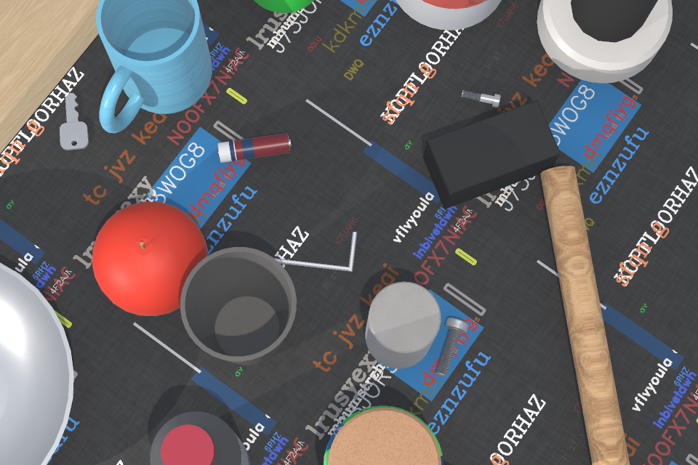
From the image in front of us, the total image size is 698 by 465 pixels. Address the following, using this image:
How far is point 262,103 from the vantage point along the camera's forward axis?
0.965 m

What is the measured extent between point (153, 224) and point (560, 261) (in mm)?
278

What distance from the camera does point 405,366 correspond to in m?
0.913

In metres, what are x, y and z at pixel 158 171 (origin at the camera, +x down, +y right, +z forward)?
(-0.044, -0.135, 0.952)

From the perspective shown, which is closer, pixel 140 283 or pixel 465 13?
pixel 140 283

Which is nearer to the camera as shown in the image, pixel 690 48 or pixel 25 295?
pixel 25 295

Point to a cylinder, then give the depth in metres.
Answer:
(402, 324), 0.851 metres

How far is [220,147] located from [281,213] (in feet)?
0.209

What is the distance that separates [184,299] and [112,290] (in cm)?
7.0

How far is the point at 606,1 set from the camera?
2.903 feet

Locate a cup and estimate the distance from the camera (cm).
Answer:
[238, 305], 92.7 cm

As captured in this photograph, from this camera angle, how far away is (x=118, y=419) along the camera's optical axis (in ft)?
2.990

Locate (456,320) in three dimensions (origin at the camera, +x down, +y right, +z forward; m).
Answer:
(0.060, 0.073, 0.916)

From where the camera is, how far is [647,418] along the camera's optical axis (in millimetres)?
918

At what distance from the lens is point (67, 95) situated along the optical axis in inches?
37.84

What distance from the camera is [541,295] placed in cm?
93.6

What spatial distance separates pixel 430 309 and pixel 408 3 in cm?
24.1

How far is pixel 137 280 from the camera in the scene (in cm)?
86.6

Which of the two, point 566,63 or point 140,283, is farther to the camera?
point 566,63
